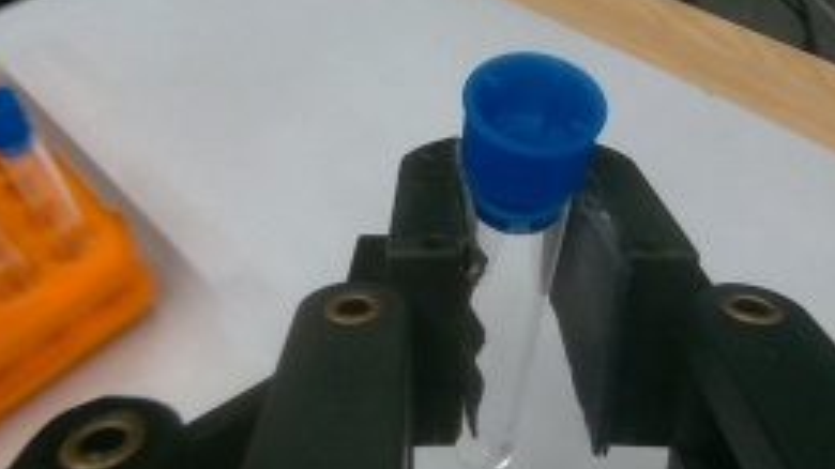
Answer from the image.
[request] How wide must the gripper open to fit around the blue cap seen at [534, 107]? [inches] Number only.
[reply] 0.5
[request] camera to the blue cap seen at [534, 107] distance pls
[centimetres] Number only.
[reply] 7.4
